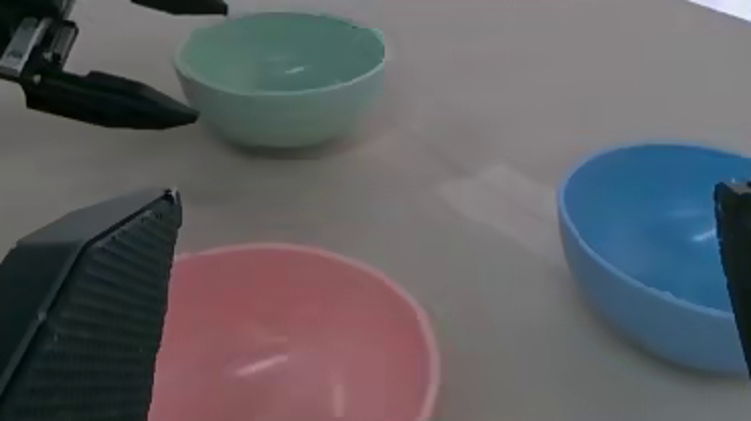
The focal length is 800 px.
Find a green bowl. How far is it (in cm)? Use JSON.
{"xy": [243, 59], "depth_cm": 52.4}
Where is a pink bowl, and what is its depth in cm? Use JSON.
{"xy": [296, 373], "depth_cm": 32.1}
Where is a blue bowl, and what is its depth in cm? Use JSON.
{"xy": [638, 292], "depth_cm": 31.1}
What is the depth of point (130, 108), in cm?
39.6
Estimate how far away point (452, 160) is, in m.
0.481
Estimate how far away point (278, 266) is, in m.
0.337
